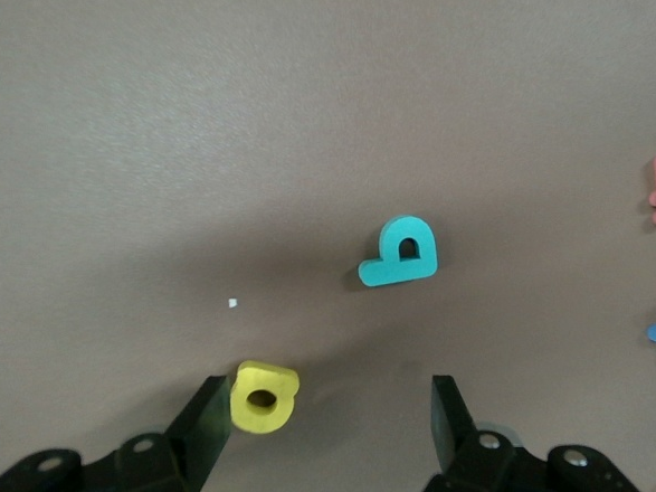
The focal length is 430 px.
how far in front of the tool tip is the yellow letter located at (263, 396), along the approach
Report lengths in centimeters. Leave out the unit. 0.8
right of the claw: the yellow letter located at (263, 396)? Nope.
